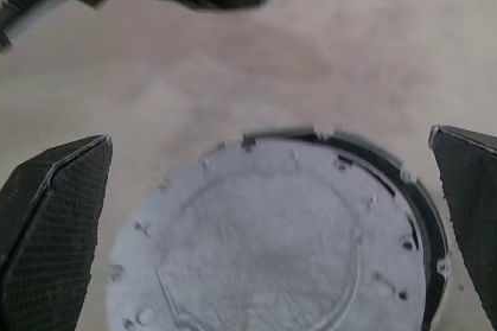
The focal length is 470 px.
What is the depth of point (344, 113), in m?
0.21
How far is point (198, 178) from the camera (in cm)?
15.1
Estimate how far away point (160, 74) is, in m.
0.25
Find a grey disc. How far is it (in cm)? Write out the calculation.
Pixel: (268, 275)
Endpoints: (112, 268), (424, 268)
Size in the image = 424 - 112 = 312 px
True size ≈ 9.0 cm
Depth = focal length * true size / size in the image = 470 * 9.0 / 312 = 13.6 cm
